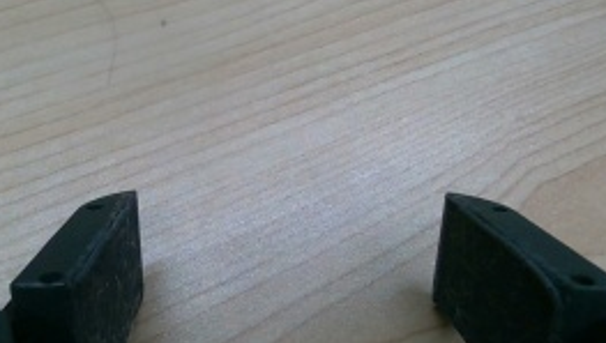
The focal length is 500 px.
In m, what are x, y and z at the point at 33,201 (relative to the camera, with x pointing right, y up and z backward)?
(-0.076, -0.008, -0.132)

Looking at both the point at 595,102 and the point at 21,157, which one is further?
the point at 595,102

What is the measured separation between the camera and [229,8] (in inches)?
7.09

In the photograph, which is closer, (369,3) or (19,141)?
(19,141)

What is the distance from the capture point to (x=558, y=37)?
20.0 cm

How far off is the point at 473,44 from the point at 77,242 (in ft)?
0.528

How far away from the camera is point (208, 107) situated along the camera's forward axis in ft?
0.524

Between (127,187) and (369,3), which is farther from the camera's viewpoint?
(369,3)

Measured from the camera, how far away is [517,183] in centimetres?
16.7

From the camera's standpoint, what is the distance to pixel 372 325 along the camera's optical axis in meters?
0.136

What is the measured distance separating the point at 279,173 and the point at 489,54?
0.303ft

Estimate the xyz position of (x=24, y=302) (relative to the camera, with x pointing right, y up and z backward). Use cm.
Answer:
(-3.8, -1.8, -6.3)

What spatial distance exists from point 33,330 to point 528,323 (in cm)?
7.3

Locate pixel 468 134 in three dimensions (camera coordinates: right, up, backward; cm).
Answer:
(5.3, 1.2, -17.2)

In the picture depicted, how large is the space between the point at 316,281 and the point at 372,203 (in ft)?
0.101

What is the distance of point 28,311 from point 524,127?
0.162 meters

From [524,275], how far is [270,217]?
80 millimetres

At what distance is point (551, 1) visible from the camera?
8.21 inches

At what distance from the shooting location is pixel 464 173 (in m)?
0.165

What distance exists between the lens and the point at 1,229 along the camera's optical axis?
0.126 metres

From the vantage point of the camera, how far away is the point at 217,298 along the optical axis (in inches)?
5.08
